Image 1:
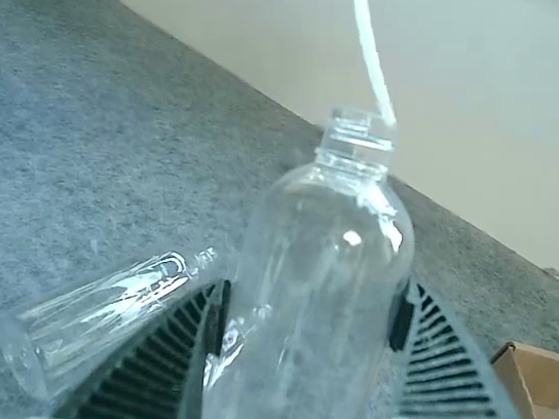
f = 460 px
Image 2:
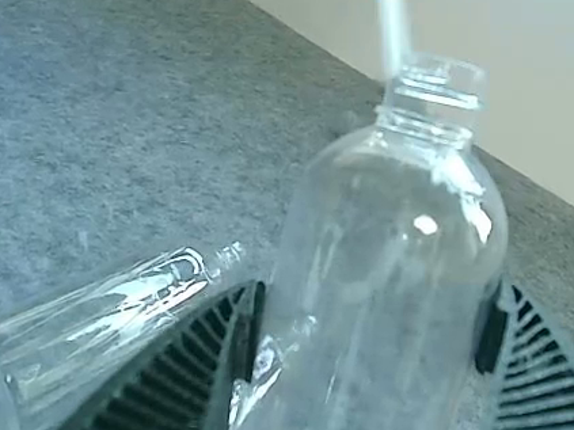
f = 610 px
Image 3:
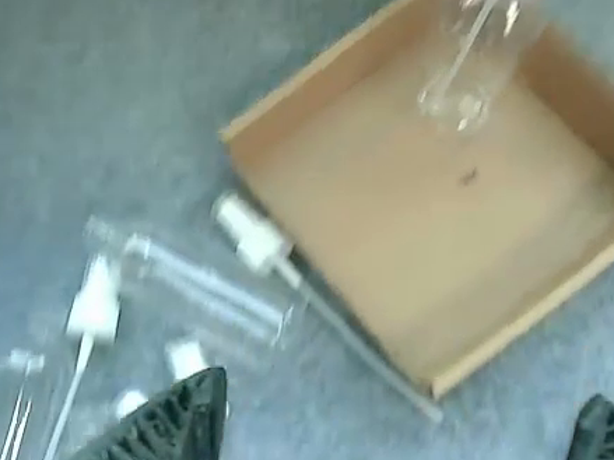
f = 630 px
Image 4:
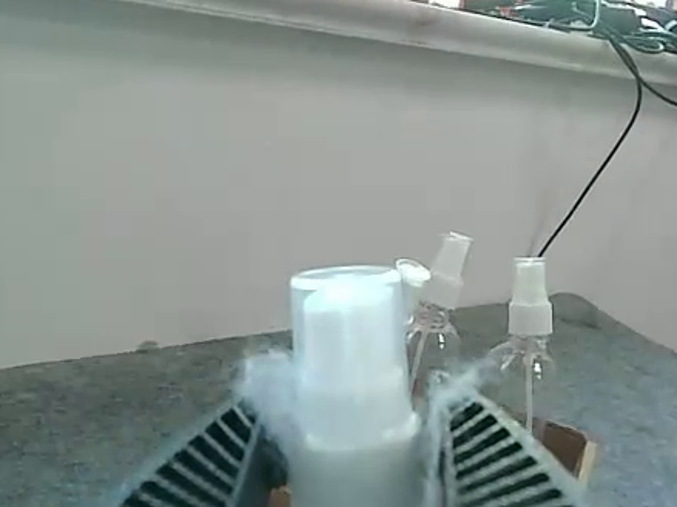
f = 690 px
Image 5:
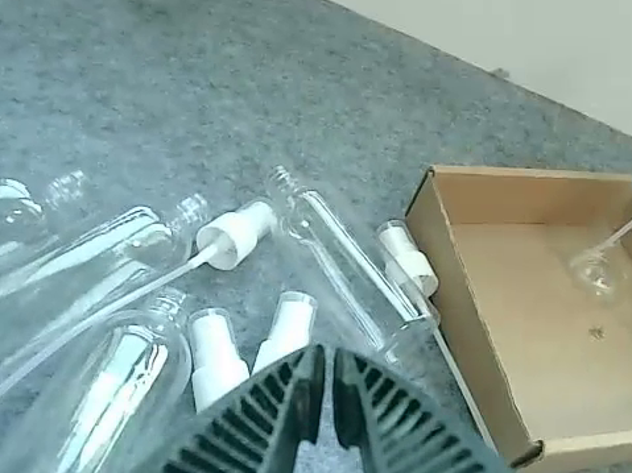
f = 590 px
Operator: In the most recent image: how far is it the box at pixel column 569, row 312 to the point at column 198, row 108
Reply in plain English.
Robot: A string stretched from the box at pixel column 569, row 312 to the point at column 198, row 108 would measure 24.2 cm.
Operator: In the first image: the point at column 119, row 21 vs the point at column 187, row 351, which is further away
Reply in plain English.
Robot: Out of the point at column 119, row 21 and the point at column 187, row 351, the one further from the camera is the point at column 119, row 21.
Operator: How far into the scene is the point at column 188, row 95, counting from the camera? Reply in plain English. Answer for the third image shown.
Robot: The point at column 188, row 95 lies at roughly 34.8 cm from the camera.
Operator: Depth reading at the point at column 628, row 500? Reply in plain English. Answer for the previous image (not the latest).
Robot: The photo places the point at column 628, row 500 at a depth of 44.7 cm.
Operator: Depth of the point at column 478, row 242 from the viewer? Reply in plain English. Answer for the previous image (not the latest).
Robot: The distance from the camera to the point at column 478, row 242 is 65.7 cm.
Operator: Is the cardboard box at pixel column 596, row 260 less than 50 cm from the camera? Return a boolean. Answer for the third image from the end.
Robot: true
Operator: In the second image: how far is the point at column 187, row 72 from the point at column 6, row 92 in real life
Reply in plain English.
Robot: Between the point at column 6, row 92 and the point at column 187, row 72, the distance is 11.9 cm.
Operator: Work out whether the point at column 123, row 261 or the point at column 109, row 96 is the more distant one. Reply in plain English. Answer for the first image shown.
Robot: For the point at column 123, row 261 versus the point at column 109, row 96, the deeper object is the point at column 109, row 96.
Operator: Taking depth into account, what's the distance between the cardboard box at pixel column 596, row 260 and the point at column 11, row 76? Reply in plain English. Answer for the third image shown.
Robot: The estimated distance from the point at column 11, row 76 to the cardboard box at pixel column 596, row 260 is 31.7 cm.
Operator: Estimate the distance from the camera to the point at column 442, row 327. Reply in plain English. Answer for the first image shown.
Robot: Measured from the camera, the point at column 442, row 327 is 11.0 cm away.
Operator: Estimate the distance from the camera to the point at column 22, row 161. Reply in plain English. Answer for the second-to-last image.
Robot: The distance between the camera and the point at column 22, row 161 comes out to 40.6 cm.
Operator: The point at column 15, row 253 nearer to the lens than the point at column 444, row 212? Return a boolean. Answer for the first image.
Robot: true
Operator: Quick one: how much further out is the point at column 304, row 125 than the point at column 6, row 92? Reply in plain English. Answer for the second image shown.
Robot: Taking the point at column 6, row 92 as the reference, the point at column 304, row 125 is farther away by 6.8 cm.
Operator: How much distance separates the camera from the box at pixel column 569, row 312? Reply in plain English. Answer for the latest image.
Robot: Seen from the camera, the box at pixel column 569, row 312 lies at a depth of 31.7 cm.
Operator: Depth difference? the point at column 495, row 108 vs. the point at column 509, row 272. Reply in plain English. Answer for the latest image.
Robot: The offset in depth of the point at column 495, row 108 relative to the point at column 509, row 272 is 10.4 cm.
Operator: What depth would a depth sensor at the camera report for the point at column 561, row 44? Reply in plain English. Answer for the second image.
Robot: The point at column 561, row 44 is at a depth of 40.6 cm.
